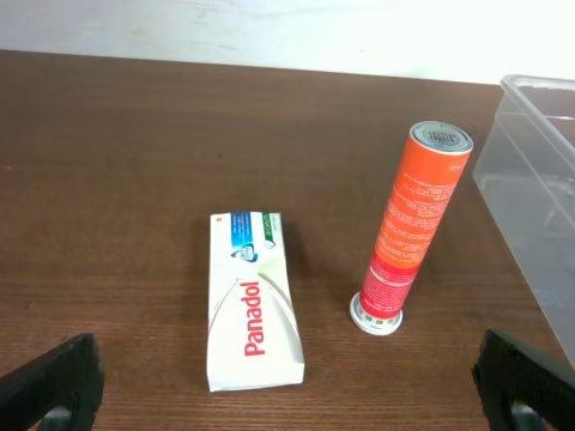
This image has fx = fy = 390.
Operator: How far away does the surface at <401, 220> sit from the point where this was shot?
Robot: 19.0cm
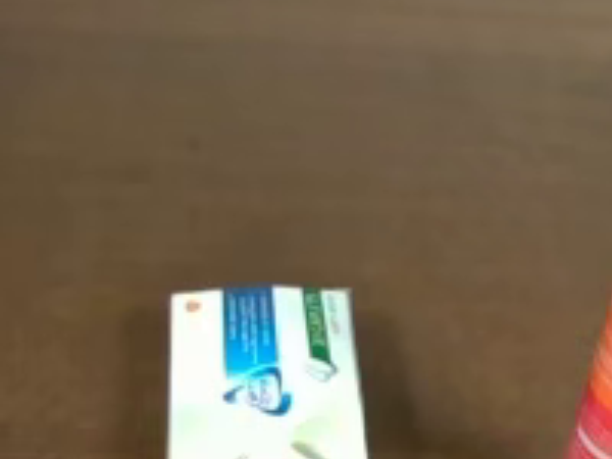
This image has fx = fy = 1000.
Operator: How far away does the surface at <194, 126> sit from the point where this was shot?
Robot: 40.4cm
